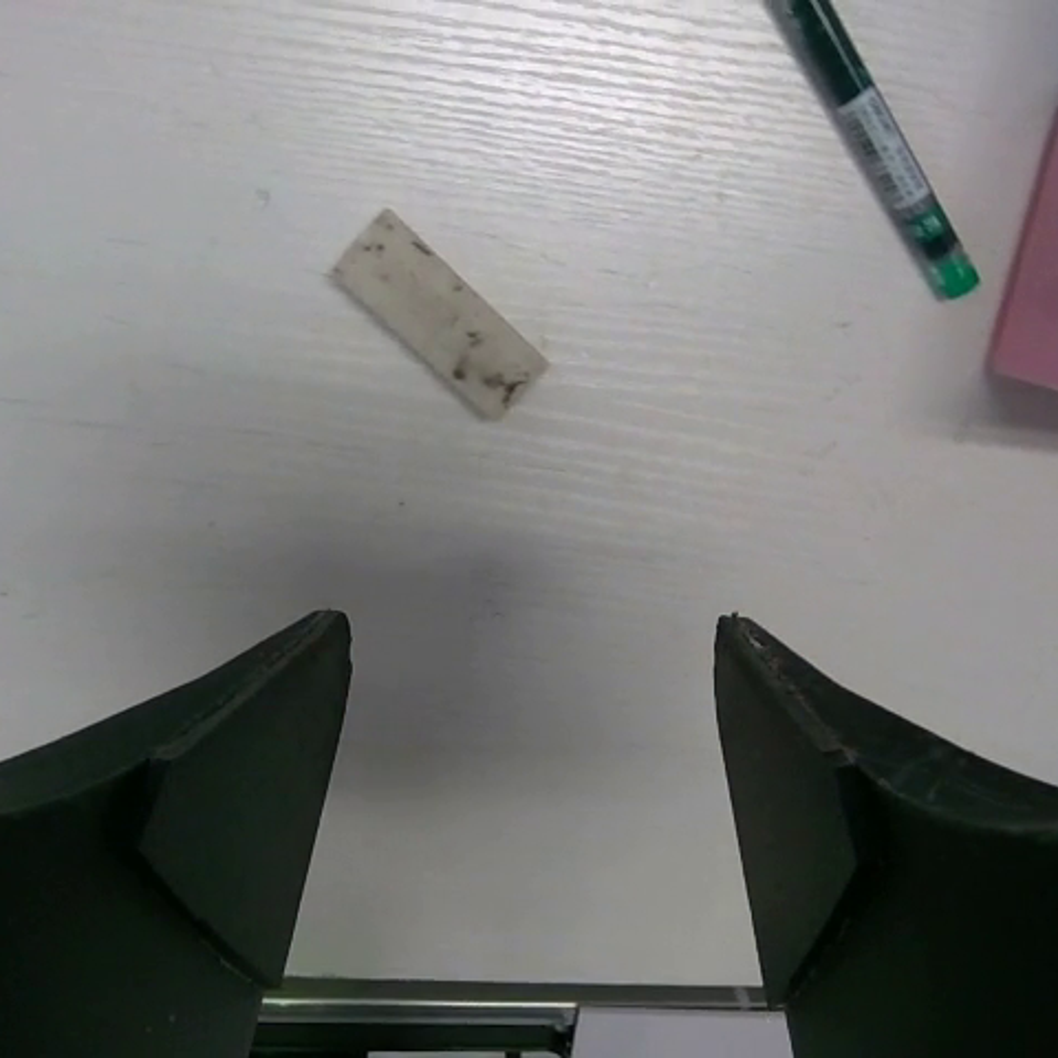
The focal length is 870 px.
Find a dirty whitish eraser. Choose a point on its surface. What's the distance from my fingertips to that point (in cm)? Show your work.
Where the fingertips would meet: pixel (527, 634), depth ≈ 14.9 cm
Dirty whitish eraser: pixel (391, 270), depth ≈ 20.4 cm
Forward = object depth − fingertip depth = 20.4 − 14.9 = 5.5 cm
Right of the fingertips ≈ -3.4 cm
Down from the fingertips ≈ -8.0 cm
Straight-line distance = √(forward² + right² + down²) = √(5.5² + (-3.4)² + (-8.0)²) = 10.3 cm
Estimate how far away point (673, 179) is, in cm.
21.6
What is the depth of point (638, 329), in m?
0.227
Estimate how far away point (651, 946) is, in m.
0.294
